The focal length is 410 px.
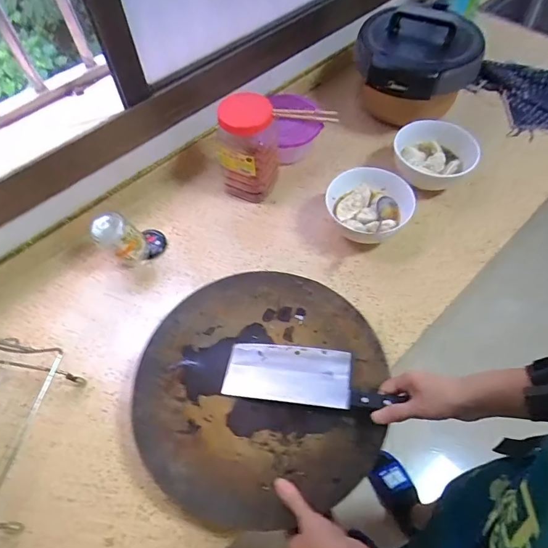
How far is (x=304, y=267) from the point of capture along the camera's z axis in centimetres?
77.1

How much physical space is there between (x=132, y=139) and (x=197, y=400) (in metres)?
0.550

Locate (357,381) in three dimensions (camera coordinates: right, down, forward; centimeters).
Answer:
(11.9, 15.3, 59.3)

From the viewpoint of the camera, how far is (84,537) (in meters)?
0.549

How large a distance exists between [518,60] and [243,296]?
3.465 ft

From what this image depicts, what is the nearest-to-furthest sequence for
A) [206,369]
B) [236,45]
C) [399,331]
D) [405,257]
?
[206,369] < [399,331] < [405,257] < [236,45]

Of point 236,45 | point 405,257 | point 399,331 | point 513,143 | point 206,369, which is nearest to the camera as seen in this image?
point 206,369

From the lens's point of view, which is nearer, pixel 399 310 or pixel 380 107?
pixel 399 310

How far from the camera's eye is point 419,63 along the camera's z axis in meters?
0.838

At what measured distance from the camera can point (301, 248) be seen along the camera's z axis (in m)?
0.796

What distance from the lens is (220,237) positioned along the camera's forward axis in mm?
809

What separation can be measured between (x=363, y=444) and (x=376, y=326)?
0.215 m

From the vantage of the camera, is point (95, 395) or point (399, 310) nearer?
point (95, 395)

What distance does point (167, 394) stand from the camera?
604mm

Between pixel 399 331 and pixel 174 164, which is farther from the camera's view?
pixel 174 164

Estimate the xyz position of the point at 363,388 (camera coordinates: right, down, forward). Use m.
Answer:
(0.126, 0.162, 0.585)

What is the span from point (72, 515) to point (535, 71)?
55.62 inches

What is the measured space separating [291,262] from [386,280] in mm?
175

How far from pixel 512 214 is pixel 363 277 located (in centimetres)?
35.6

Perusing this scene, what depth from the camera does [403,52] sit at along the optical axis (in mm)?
855

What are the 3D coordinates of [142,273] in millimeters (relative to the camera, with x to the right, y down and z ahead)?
(-248, -1, 777)

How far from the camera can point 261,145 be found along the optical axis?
80.5 cm

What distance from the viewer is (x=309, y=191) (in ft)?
2.867
